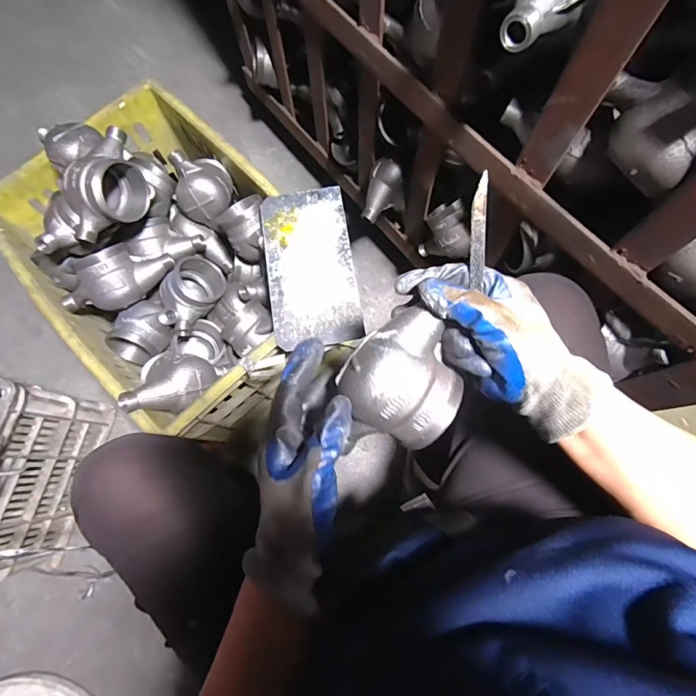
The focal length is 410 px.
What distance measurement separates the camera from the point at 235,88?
1055 millimetres

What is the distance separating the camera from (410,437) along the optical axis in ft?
1.050

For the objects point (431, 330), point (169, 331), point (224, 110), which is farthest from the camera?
point (224, 110)

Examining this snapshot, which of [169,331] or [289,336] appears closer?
[289,336]

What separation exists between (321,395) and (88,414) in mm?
623

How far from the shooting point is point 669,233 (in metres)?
0.347

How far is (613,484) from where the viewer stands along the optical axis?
297mm

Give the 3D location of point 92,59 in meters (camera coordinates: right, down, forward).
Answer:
(-0.704, -0.796, 1.120)

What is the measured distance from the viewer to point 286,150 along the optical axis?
100.5 centimetres

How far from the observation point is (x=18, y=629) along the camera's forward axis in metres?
0.756

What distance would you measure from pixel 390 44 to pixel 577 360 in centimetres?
45.7

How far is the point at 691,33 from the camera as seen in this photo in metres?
0.295

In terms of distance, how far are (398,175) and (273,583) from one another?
591 millimetres

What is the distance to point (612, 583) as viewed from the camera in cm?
20.9

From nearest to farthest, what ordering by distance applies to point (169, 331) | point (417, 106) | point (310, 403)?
point (310, 403)
point (417, 106)
point (169, 331)

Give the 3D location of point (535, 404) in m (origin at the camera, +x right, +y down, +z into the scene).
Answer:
(0.138, 0.041, 0.298)

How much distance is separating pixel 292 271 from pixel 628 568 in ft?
1.568

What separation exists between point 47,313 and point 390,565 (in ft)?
1.840

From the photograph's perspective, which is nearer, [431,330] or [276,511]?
[276,511]

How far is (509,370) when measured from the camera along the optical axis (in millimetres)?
292

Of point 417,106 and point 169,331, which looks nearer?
point 417,106

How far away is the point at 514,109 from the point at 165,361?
52.0 centimetres

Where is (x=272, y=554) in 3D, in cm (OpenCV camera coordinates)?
(-5.1, 13.9, 27.3)
